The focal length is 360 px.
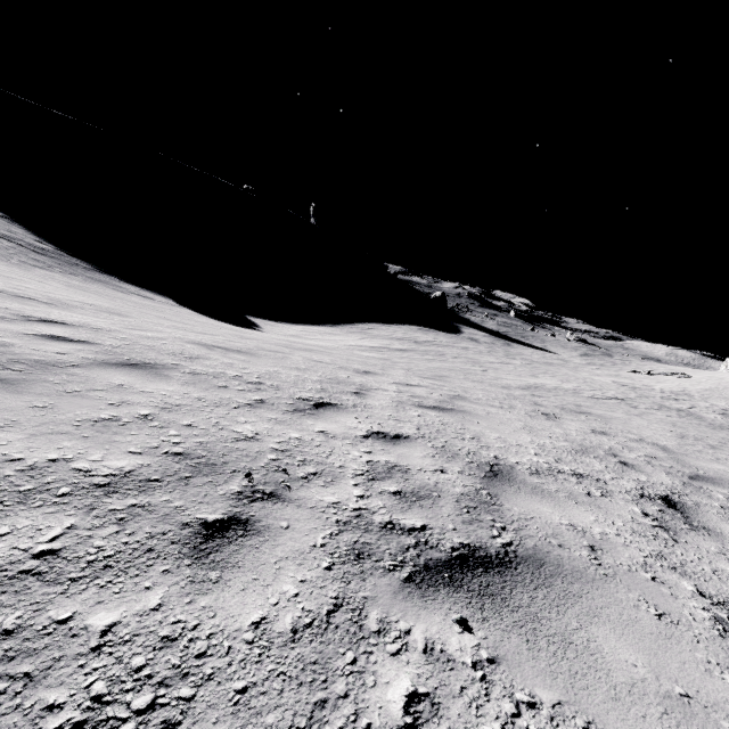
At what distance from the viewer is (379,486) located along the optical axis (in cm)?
275

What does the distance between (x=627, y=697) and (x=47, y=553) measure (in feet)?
7.86

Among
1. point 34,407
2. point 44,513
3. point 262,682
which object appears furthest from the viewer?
point 34,407

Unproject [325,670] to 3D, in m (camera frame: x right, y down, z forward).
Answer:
(-0.14, 1.07, 1.28)

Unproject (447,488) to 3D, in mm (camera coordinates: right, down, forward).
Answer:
(687, 1028, 3031)

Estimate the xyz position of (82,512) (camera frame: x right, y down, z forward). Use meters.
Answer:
(-1.32, 0.69, 1.71)

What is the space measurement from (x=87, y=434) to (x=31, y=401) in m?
0.64

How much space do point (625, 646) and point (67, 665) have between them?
229 centimetres

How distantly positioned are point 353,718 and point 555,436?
5911mm

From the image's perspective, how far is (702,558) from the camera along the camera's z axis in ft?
9.54

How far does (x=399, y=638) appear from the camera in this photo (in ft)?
4.86

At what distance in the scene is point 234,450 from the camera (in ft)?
8.91

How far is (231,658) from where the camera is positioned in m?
1.24

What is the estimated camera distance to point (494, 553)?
2260 millimetres

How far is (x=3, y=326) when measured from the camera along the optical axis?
4324mm

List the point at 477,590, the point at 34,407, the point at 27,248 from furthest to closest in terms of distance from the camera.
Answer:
the point at 27,248 > the point at 34,407 > the point at 477,590

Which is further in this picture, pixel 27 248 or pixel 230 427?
pixel 27 248

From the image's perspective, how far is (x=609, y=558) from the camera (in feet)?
8.34

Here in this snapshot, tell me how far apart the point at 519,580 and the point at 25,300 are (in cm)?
913

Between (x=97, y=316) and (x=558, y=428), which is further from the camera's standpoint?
(x=97, y=316)

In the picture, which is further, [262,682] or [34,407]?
[34,407]

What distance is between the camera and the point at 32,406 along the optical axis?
8.33 feet

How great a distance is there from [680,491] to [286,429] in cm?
501
